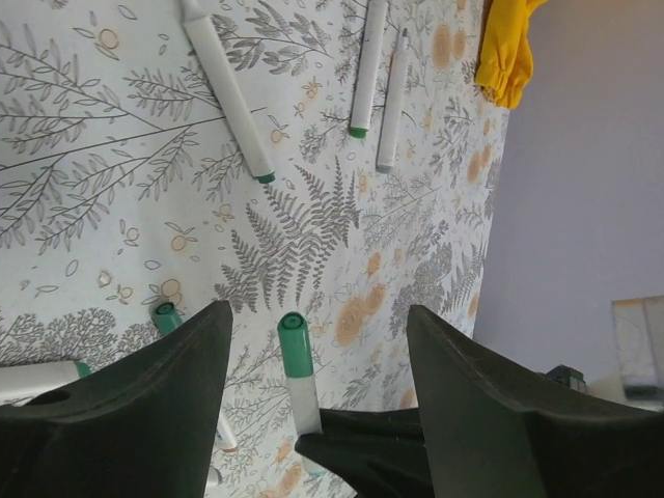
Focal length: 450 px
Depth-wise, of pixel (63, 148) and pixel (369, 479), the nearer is pixel (63, 148).
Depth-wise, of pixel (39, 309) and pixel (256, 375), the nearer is pixel (39, 309).
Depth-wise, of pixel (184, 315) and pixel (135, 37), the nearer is pixel (135, 37).
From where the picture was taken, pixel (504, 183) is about 70.1 cm away.
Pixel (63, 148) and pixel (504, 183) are 65.0 cm apart.
